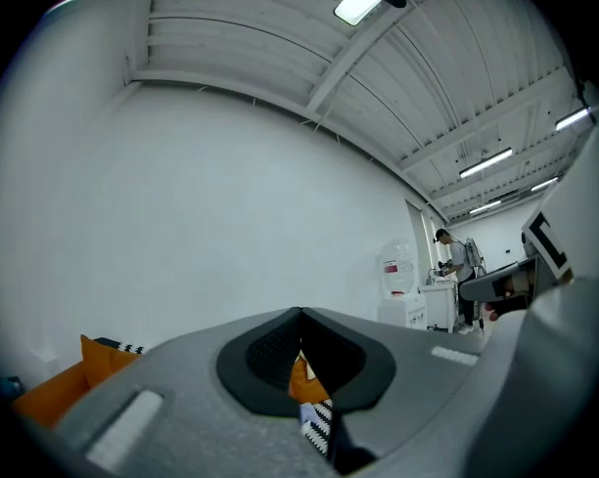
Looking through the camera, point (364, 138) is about 176.6 cm away.
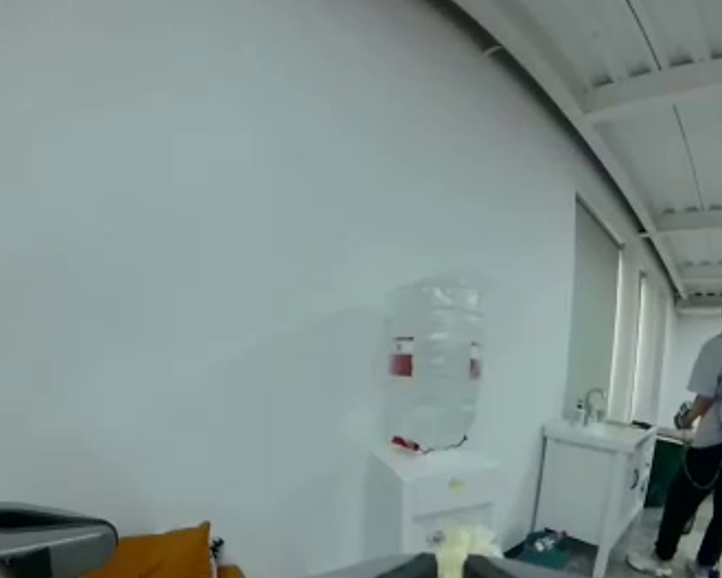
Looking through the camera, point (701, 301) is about 304.4 cm away.
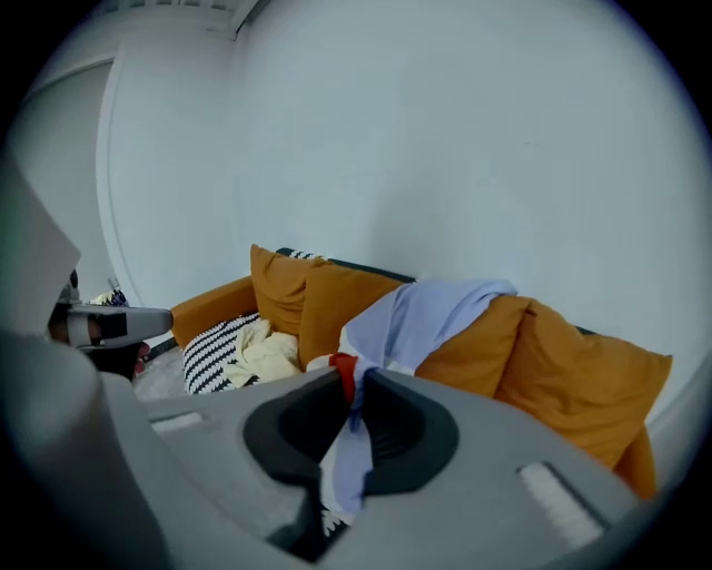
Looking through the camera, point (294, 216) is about 71.1 cm away.
